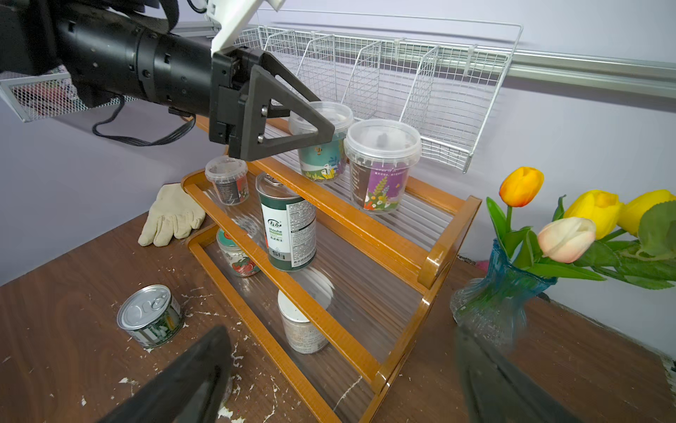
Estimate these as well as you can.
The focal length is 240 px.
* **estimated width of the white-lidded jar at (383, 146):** 5.3 centimeters
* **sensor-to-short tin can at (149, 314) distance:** 38.7 centimeters
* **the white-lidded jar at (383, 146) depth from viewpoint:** 19.9 centimeters
